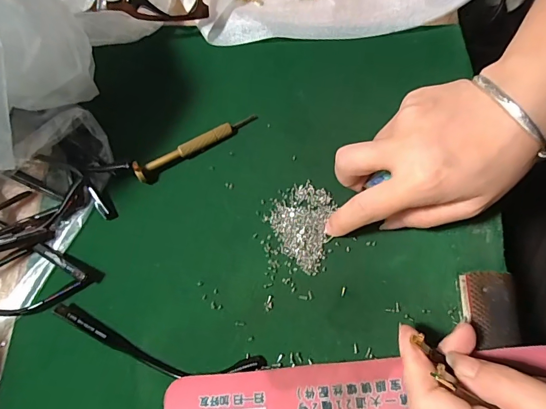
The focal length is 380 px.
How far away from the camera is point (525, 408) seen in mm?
172

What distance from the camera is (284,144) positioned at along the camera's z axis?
0.917ft

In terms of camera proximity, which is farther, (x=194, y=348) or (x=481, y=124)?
(x=194, y=348)

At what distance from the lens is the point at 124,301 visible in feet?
0.818

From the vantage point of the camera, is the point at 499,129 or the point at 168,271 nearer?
the point at 499,129

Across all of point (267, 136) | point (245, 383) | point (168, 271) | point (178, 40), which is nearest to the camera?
point (245, 383)

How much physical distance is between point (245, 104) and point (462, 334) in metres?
0.210

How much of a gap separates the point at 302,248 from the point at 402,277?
0.220 feet

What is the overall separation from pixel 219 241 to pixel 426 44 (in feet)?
0.727

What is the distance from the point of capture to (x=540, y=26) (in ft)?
0.693

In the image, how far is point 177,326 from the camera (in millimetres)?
244

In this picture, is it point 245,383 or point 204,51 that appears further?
point 204,51

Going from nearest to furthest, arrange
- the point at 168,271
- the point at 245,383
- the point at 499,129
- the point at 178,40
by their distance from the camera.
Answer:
the point at 499,129 < the point at 245,383 < the point at 168,271 < the point at 178,40

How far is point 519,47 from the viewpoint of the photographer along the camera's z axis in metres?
0.214

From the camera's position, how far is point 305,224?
25.9 cm

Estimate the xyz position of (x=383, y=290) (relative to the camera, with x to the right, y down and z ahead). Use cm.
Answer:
(7.1, 5.5, 24.7)

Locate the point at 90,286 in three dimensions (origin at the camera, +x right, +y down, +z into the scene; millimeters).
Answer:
(-120, 54, 252)

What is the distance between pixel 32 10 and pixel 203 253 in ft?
0.554

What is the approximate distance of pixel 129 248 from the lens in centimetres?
26.2

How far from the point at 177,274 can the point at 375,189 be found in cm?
13.8

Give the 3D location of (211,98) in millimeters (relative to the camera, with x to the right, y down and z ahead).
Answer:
(-47, -82, 297)

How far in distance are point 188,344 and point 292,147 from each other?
15.0 centimetres

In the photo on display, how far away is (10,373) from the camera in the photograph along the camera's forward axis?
241 mm
